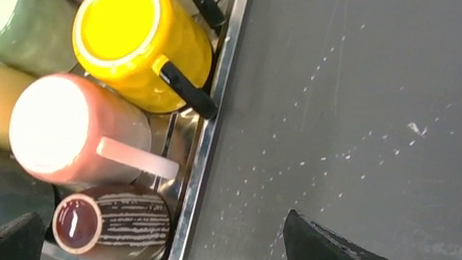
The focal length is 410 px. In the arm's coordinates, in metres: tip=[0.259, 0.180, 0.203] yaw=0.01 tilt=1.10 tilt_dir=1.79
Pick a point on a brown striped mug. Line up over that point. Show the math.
Brown striped mug: at (117, 226)
Going straight down, the gripper lands at: (258, 233)
Gap right in the picture ≈ -0.085 m
Gap up in the picture ≈ 0.004 m
Picture right, in the arm's axes = (cos(yaw), sin(yaw)) = (cos(0.01), sin(0.01)) = (1.000, 0.010)
Picture up, in the arm's axes = (-sin(yaw), cos(yaw)) = (-0.010, 1.000)
Move = gap right · picture right + gap up · picture up = -0.085 · (1.000, 0.010) + 0.004 · (-0.010, 1.000) = (-0.085, 0.003) m
Goal = tip + move = (0.259, 0.180) + (-0.085, 0.003) = (0.174, 0.183) m
Length of the move = √((-0.085)² + 0.003²) = 0.085 m
Lined up before the move (within 0.02 m)? 0.085 ≥ 0.02, so no
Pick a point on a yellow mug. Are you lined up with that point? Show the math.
Yellow mug: at (137, 41)
Going straight down, the gripper lands at: (258, 233)
Gap right in the picture ≈ -0.060 m
Gap up in the picture ≈ 0.129 m
Picture right, in the arm's axes = (cos(yaw), sin(yaw)) = (cos(0.01), sin(0.01)) = (1.000, 0.010)
Picture up, in the arm's axes = (-sin(yaw), cos(yaw)) = (-0.010, 1.000)
Move = gap right · picture right + gap up · picture up = -0.060 · (1.000, 0.010) + 0.129 · (-0.010, 1.000) = (-0.061, 0.128) m
Goal = tip + move = (0.259, 0.180) + (-0.061, 0.128) = (0.198, 0.308) m
Length of the move = √((-0.061)² + 0.128²) = 0.142 m
Lined up (within 0.02 m)? 0.142 ≥ 0.02, so no
